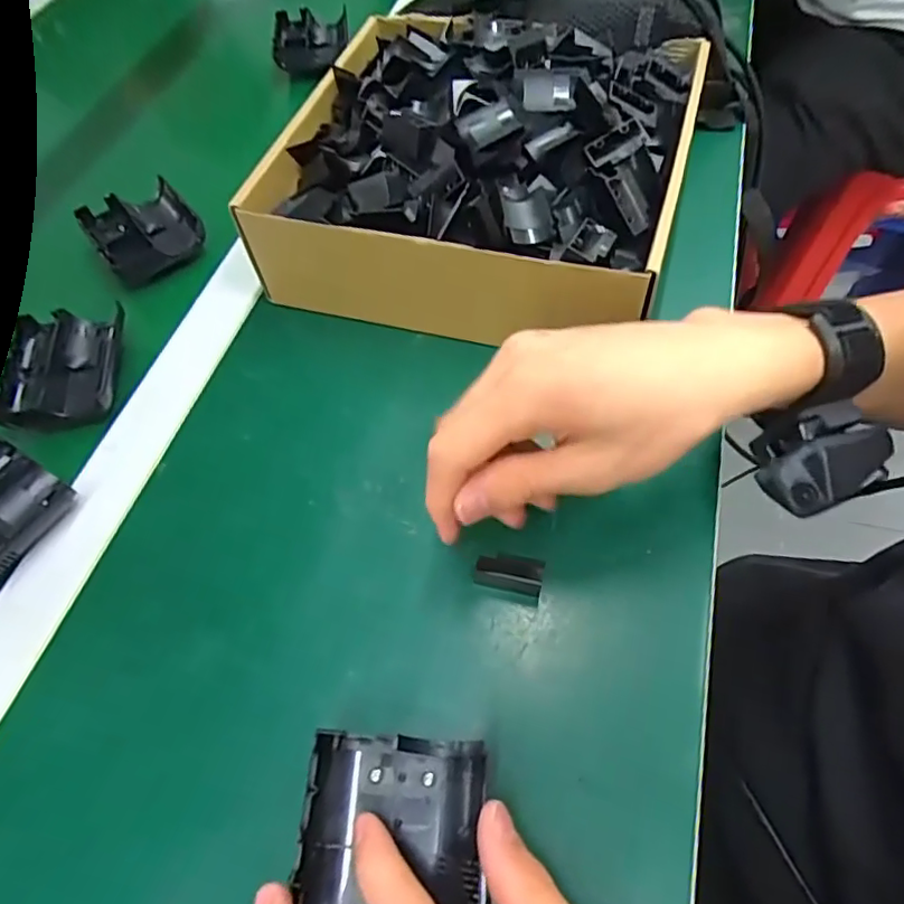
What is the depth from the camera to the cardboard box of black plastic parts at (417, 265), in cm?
40.3
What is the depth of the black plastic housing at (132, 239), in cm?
43.8
